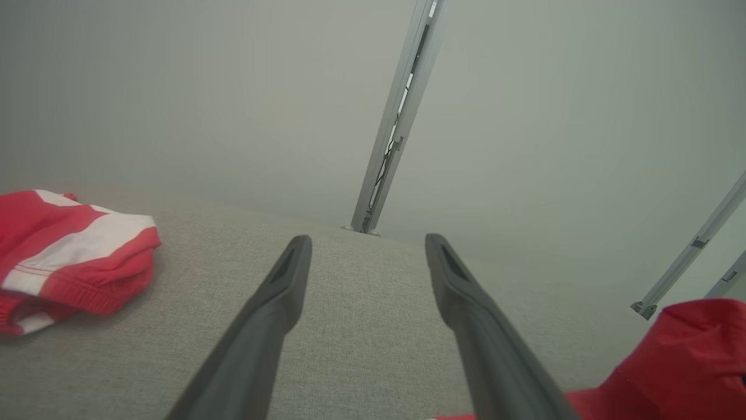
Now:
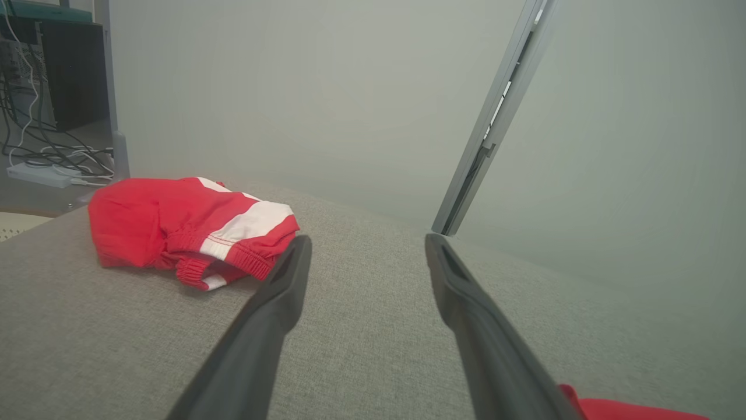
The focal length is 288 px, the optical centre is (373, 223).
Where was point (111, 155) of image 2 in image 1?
out of view
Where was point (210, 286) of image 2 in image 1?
[26, 329]
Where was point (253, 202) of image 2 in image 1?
[99, 215]
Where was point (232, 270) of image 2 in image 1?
[56, 305]
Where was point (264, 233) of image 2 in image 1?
[106, 254]
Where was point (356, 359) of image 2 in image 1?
hidden
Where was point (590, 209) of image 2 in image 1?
[493, 194]
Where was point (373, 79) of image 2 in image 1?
[271, 71]
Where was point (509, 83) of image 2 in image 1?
[411, 75]
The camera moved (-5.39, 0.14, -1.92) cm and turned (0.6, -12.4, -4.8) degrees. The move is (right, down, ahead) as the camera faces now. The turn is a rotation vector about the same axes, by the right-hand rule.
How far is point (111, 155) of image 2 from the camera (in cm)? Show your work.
In image 1: out of view, so can't triangulate
Depth by eye: about 114.9 cm
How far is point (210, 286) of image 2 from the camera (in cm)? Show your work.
In image 1: (26, 329)
Lens distortion: too large to triangulate
Depth by eye: about 23.5 cm
